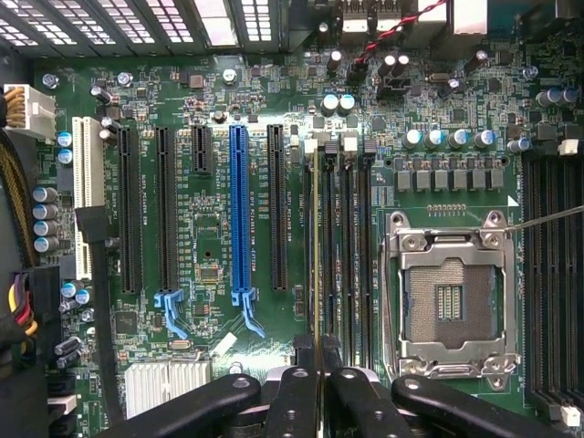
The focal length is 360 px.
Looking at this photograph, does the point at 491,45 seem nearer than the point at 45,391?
No

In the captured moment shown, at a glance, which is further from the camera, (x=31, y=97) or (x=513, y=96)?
(x=513, y=96)

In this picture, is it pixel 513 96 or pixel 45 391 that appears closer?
pixel 45 391

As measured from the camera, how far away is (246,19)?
171mm

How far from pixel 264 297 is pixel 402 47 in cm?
16.4

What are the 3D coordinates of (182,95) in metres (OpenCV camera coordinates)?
(-0.062, -0.073, 0.204)

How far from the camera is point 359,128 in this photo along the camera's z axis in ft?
0.673

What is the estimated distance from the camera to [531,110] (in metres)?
0.206

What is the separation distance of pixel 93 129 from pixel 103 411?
0.524 feet

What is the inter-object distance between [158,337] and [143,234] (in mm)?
60

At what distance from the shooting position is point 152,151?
0.204m

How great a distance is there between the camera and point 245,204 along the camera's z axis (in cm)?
19.7

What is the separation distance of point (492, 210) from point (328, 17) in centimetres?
14.2

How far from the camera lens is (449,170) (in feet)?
0.664

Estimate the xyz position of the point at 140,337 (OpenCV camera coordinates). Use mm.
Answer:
(-86, 65, 205)

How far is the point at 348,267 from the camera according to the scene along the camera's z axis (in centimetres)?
20.4

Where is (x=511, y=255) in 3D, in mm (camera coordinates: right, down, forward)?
(127, 19, 205)

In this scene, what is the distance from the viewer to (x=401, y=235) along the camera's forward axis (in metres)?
0.202

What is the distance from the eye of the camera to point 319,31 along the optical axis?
0.637 ft

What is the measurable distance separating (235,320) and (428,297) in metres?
0.110

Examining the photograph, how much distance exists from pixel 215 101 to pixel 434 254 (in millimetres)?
151
